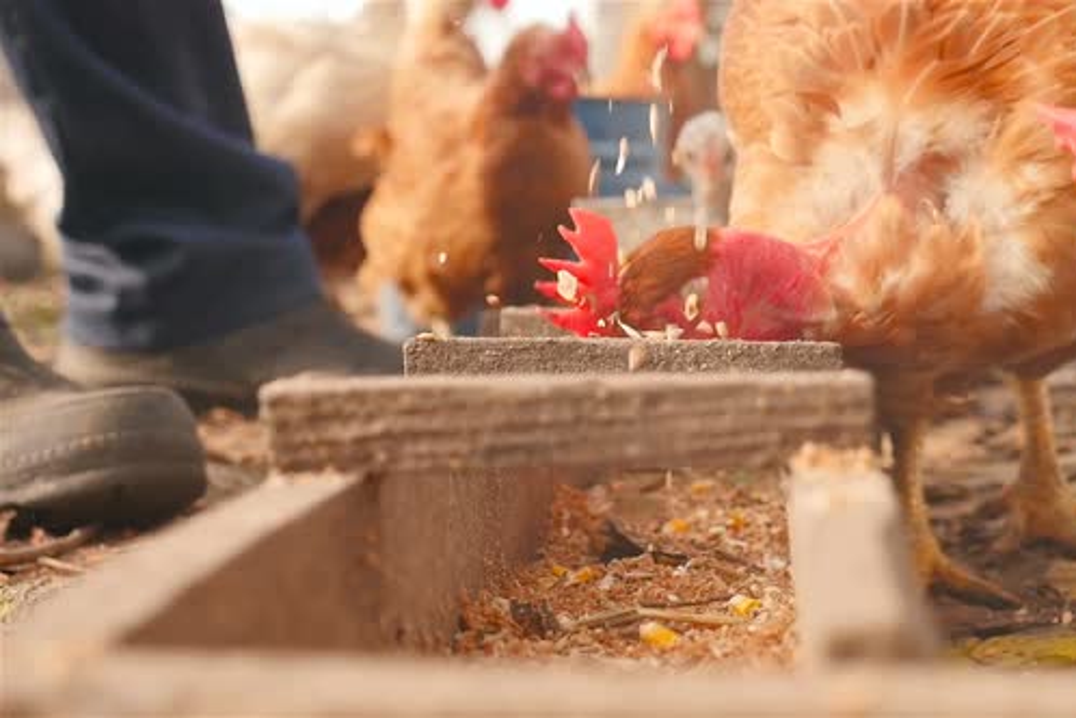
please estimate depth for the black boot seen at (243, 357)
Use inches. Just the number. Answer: 54.6
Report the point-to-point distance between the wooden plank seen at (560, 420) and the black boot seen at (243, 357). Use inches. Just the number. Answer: 28.3
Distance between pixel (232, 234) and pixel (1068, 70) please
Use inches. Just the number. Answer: 25.1
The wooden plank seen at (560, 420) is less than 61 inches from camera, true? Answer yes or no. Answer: yes
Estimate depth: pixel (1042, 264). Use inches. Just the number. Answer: 40.0
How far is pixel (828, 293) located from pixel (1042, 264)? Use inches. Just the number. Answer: 4.7
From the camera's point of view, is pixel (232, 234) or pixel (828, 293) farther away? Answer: pixel (232, 234)
